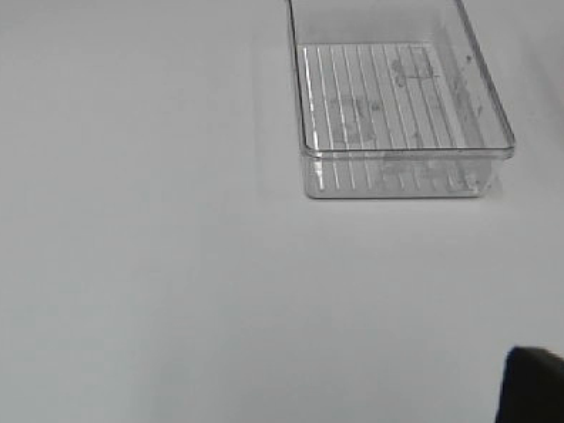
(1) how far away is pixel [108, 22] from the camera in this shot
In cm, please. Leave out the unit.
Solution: 60.1
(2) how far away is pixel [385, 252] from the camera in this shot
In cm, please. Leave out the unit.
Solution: 45.4
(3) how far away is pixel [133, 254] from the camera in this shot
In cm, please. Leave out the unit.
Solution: 44.0
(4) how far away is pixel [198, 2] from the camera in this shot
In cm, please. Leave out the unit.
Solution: 62.8
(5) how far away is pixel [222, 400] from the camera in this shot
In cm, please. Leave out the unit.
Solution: 37.9
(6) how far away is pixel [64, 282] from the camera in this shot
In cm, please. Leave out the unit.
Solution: 42.2
